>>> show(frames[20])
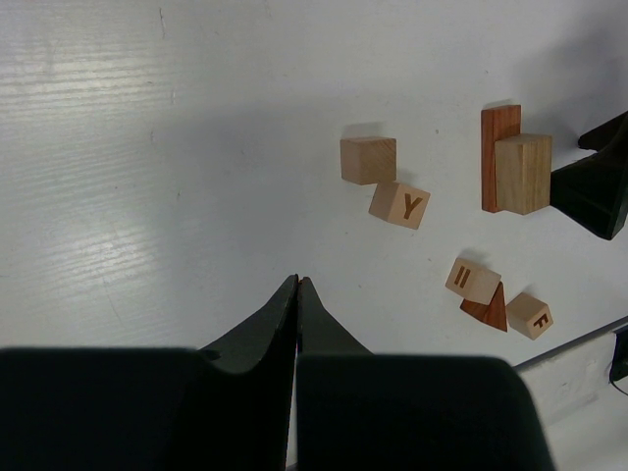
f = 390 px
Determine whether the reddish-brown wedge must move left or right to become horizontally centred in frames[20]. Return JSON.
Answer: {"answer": "left"}
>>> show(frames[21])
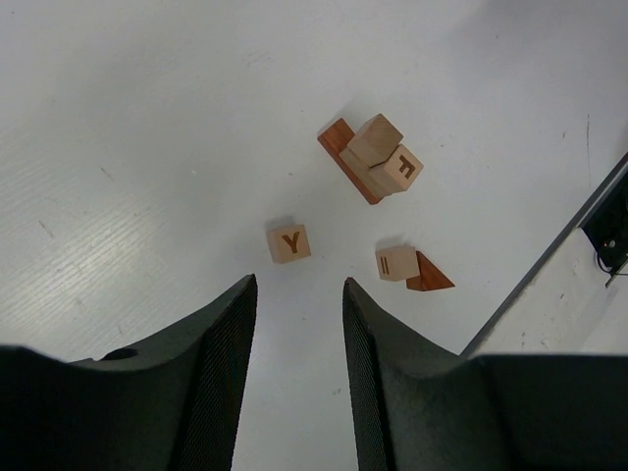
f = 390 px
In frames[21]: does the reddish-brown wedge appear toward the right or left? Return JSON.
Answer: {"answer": "right"}
